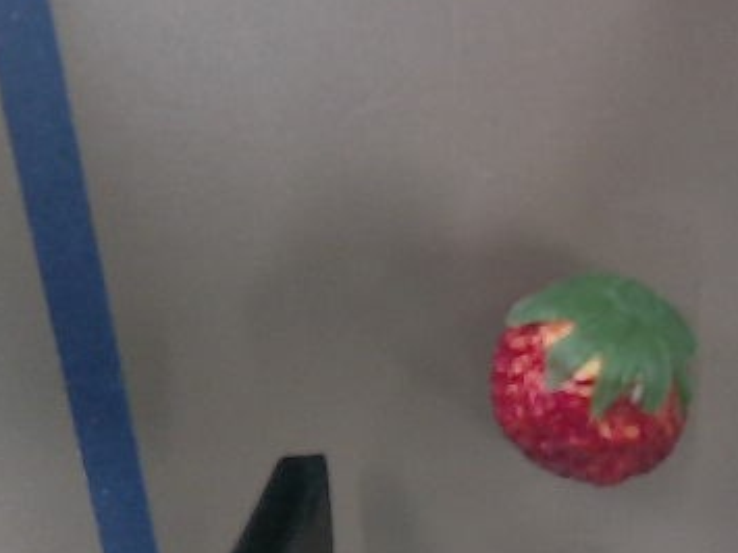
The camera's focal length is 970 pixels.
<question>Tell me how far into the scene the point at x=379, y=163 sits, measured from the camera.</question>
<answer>15.1 centimetres.</answer>
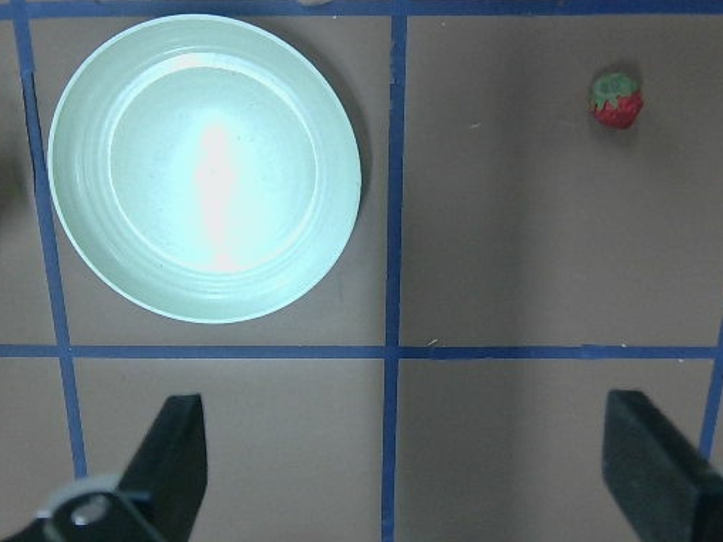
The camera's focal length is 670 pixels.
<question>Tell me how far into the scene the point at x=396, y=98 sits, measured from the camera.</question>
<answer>42.5 centimetres.</answer>
